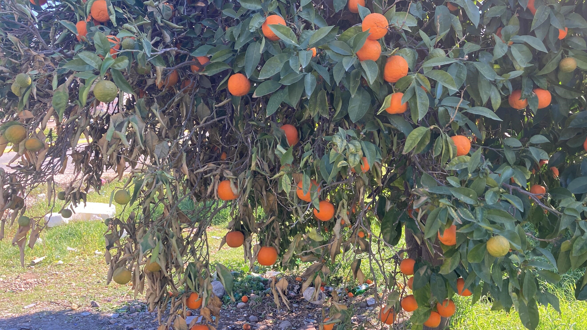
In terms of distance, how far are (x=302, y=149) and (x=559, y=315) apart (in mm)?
2242

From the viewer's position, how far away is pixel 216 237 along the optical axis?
5184mm

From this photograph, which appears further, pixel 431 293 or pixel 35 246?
pixel 35 246

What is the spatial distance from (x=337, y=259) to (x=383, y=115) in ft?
8.60

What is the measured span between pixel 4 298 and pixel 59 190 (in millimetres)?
2661

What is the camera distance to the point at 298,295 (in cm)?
364

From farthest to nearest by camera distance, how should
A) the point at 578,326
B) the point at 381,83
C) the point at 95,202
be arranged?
the point at 95,202 > the point at 578,326 > the point at 381,83

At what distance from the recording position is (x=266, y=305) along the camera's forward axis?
3508 mm

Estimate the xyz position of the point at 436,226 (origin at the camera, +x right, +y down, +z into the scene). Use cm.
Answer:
(34, 15, 97)

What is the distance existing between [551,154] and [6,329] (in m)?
3.65

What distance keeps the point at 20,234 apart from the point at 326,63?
1442 mm

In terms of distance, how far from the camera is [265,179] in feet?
5.22

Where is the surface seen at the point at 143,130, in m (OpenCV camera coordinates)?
(-0.45, -0.10, 1.23)

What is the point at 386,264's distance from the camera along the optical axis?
4.02 m

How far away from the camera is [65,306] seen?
11.6 feet

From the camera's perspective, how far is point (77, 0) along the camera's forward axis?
1.44 meters

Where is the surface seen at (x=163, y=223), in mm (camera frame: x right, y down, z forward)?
(-436, 195, 1374)

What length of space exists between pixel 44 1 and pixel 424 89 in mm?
1506

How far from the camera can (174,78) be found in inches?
58.9

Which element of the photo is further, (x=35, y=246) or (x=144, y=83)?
(x=35, y=246)

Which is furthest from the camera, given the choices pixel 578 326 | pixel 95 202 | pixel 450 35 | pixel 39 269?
pixel 95 202

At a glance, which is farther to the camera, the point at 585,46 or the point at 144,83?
the point at 144,83

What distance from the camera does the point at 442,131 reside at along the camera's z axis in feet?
3.68
